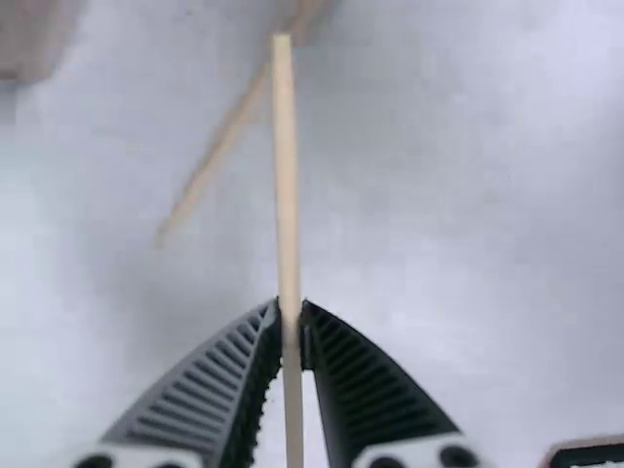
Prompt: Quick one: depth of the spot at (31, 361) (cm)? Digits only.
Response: 23.4

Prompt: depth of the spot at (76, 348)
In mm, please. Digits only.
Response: 225

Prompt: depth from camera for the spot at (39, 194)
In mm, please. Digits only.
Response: 186

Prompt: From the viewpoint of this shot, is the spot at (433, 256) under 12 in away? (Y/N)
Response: Y.

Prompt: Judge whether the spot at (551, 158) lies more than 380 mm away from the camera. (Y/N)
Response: N.

